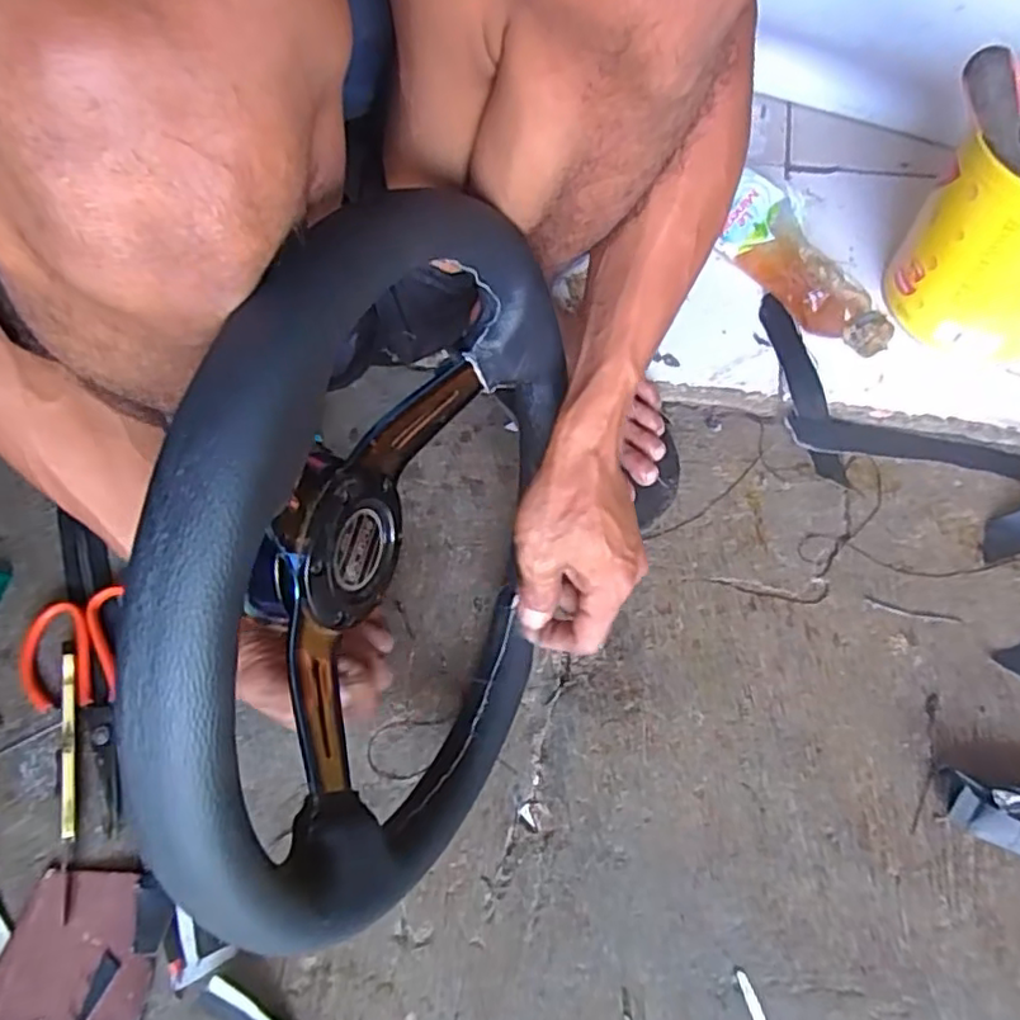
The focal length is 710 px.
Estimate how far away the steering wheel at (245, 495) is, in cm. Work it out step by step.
Opposite edges: (383, 193), (287, 953)
Actual size parallel to the image plane ≈ 37.6 cm
Size in the image = √((383 − 287)² + (953 − 193)²) = 766 px
Depth = focal length × actual size / size in the image = 710 × 37.6 / 766 = 34.9 cm
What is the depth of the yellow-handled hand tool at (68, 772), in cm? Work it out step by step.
Opposite edges: (69, 650), (68, 920)
Actual size parallel to the image plane ≈ 17.9 cm
Size in the image = √((69 − 68)² + (920 − 650)²) = 270 px
Depth = focal length × actual size / size in the image = 710 × 17.9 / 270 = 47.1 cm
